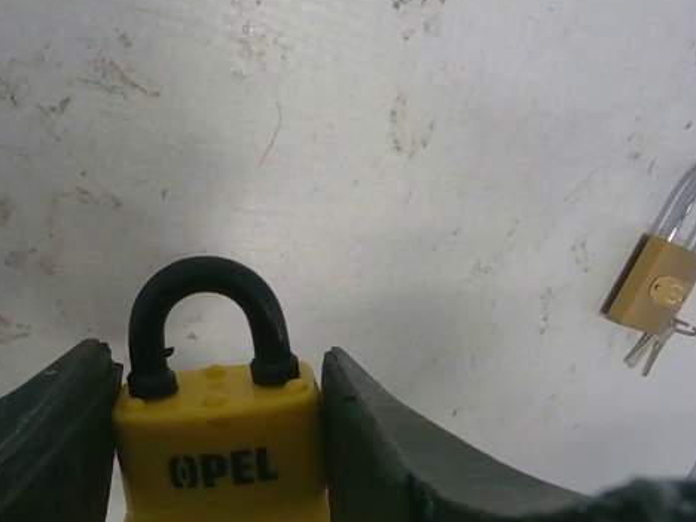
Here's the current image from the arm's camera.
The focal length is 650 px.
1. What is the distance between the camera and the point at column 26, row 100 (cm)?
14.5cm
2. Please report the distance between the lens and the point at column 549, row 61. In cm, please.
26.5cm
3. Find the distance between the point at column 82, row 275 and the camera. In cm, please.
17.2cm
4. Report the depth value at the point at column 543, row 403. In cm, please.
39.0cm
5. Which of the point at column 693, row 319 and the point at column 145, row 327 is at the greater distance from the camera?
the point at column 693, row 319
